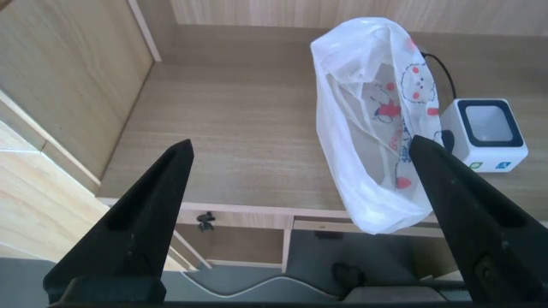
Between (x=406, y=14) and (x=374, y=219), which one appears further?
(x=406, y=14)

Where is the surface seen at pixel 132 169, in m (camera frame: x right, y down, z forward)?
(-0.225, 0.014, 0.470)

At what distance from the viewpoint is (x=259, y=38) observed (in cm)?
66.0

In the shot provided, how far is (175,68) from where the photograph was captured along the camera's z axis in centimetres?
60.4

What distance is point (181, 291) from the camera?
1.01 m

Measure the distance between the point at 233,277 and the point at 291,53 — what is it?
0.79m

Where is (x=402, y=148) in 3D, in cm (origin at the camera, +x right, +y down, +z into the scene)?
(22.4, -2.2, 48.4)

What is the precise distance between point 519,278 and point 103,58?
539 mm

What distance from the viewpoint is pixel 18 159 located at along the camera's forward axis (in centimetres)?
38.1

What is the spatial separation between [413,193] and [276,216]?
0.22 m

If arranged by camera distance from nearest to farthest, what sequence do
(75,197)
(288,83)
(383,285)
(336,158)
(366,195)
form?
(366,195) < (336,158) < (75,197) < (288,83) < (383,285)

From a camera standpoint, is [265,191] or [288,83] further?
[288,83]

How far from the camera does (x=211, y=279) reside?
40.59 inches

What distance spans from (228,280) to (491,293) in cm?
104.9

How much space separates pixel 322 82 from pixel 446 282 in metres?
0.89

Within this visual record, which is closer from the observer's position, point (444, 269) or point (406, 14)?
point (406, 14)

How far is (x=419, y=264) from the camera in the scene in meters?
1.01

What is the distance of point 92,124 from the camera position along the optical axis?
44.1cm

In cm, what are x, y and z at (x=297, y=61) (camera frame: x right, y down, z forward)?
(6.0, -21.7, 61.9)

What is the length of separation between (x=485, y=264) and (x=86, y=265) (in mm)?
107

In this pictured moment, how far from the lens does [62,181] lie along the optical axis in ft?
1.41

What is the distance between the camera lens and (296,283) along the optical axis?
3.345ft

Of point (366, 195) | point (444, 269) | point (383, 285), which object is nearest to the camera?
point (366, 195)
